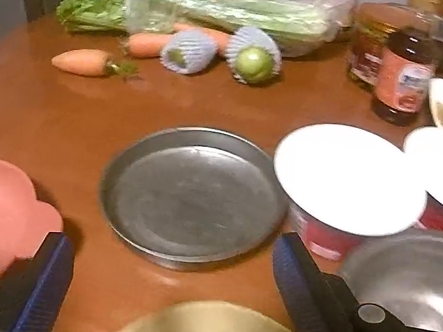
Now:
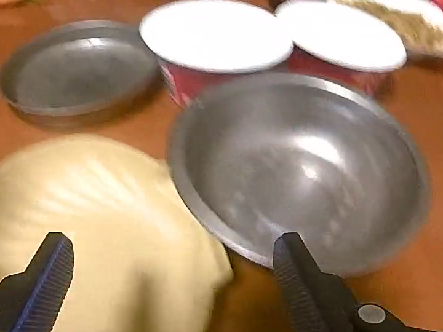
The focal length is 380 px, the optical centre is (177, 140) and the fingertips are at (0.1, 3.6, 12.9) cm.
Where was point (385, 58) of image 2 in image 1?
out of view
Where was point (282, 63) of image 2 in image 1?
[418, 220]
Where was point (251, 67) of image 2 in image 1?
[394, 230]
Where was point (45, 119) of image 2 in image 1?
[161, 260]
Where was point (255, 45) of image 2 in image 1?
[392, 198]
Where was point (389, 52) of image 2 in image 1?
out of view
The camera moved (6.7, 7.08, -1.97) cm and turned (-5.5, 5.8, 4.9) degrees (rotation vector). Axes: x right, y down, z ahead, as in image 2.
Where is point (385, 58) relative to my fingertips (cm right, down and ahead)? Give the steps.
Same point in image 1: out of view, so can't triangulate
Depth by eye ≈ 25.1 cm
Right of the camera ≈ 15.7 cm
Down from the camera ≈ -6.1 cm
Offset = (right, down, depth) − fingertips = (15.7, -6.1, 25.1) − (0.1, 3.6, 12.9) = (15.6, -9.7, 12.2) cm
Is that point where the fingertips would close? no
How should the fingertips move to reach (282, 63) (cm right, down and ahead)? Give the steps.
Same point in image 1: (418, 220)
Lens distortion: too large to triangulate
Depth by eye ≈ 26.0 cm
Right of the camera ≈ 7.5 cm
Down from the camera ≈ -5.5 cm
Offset = (right, down, depth) − fingertips = (7.5, -5.5, 26.0) − (0.1, 3.6, 12.9) = (7.4, -9.1, 13.1) cm
Is that point where the fingertips would close? no
